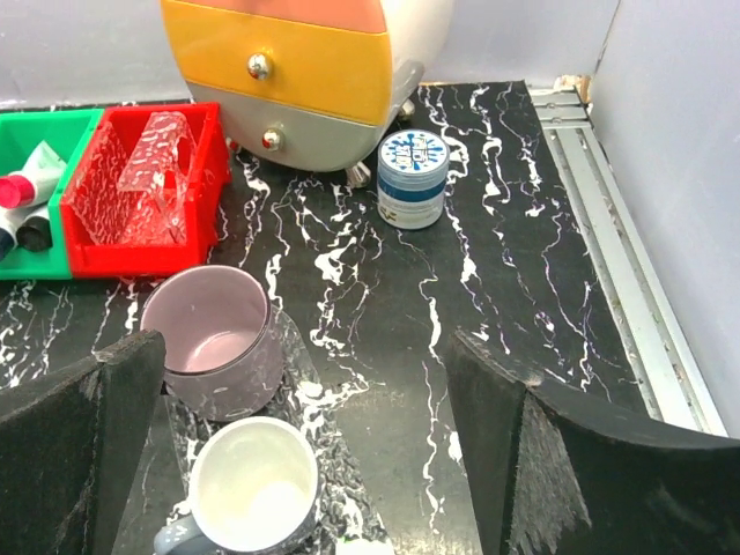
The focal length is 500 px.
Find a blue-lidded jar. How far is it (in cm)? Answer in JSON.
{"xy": [414, 153], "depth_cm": 44.6}
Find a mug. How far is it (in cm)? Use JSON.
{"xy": [253, 480], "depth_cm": 27.7}
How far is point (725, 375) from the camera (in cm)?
37.9
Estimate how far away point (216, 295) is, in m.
0.375
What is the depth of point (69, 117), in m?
0.513
